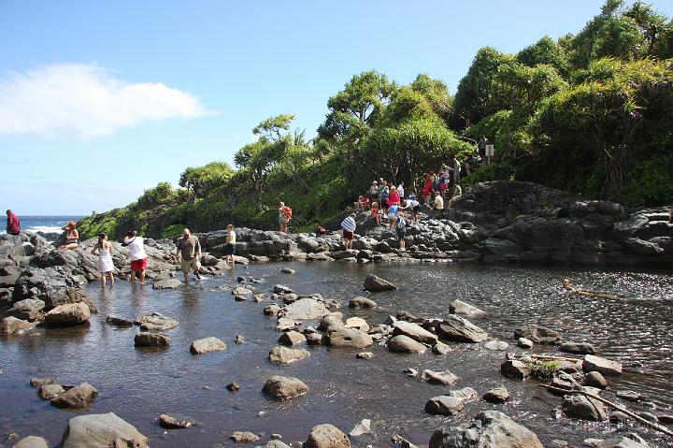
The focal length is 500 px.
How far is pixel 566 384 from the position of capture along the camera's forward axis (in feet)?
32.4

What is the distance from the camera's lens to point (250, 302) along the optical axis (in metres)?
19.0

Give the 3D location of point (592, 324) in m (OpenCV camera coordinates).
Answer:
(7.91, 3.09, 15.50)

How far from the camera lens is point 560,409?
355 inches

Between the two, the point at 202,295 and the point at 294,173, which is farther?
the point at 294,173

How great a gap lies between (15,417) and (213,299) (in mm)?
10795

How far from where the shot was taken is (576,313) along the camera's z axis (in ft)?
55.7

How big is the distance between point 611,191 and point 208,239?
93.6ft

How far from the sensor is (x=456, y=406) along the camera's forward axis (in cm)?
896

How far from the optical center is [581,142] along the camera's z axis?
3697 cm

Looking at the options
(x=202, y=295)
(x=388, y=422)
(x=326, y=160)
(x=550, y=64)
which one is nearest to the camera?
(x=388, y=422)

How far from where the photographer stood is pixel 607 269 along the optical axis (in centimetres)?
2817

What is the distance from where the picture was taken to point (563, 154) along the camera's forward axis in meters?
39.2

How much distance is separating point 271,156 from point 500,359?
55.2 meters

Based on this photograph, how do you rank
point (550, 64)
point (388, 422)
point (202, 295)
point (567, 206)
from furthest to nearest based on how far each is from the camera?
point (550, 64)
point (567, 206)
point (202, 295)
point (388, 422)

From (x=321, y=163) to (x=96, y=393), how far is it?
52.9m

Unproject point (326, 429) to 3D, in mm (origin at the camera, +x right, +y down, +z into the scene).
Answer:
(-152, 3186, 7766)

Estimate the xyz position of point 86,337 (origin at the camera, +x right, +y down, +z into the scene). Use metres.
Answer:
(-6.94, 3.14, 13.92)

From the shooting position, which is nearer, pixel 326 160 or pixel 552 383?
pixel 552 383

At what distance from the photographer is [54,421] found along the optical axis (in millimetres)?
8516

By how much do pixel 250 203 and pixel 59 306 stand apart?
49892 mm

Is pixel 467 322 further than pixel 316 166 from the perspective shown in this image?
No

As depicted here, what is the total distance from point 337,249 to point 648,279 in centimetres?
1883
